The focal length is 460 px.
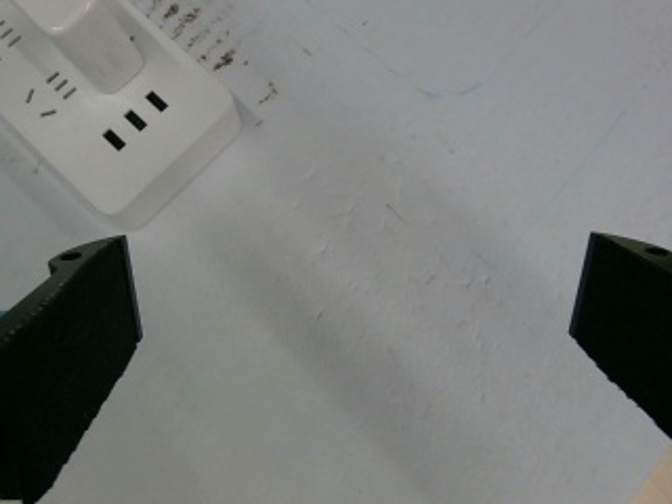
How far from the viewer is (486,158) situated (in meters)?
0.257

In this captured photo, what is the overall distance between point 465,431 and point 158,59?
0.784 feet

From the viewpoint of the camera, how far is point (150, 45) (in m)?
0.225

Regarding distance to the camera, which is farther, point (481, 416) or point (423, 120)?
point (423, 120)

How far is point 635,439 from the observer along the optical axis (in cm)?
23.3

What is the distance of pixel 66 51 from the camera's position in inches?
7.56

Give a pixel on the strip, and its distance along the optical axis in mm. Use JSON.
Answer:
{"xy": [89, 95], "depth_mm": 217}

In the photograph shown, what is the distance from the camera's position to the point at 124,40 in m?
0.210

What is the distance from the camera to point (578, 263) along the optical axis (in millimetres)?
249

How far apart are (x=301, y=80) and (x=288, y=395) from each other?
171mm

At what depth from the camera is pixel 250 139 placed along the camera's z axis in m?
0.248

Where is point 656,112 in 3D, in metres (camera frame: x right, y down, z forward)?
(0.182, -0.080, 0.270)

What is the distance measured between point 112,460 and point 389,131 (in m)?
0.220

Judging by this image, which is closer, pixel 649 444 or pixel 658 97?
pixel 649 444

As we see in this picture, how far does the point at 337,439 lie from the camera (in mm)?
221

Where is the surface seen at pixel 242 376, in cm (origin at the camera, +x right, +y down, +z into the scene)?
(-4.6, 6.2, 22.3)

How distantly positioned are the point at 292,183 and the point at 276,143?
0.025 metres
